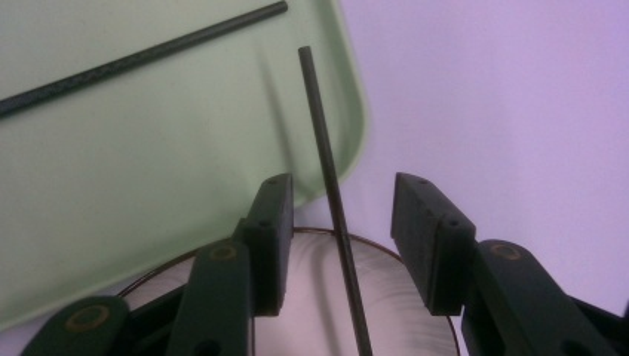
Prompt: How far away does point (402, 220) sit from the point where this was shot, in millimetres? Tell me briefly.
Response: 94 mm, roughly.

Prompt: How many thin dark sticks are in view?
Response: Two sticks.

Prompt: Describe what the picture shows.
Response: A dark gripper with two open jaws is positioned around a thin dark stick over a round plate-like object with a dark rim, next to a pale green tray with another dark stick, all on a light purple surface.

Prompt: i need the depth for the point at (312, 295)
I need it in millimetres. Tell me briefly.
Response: Close to 152 mm.

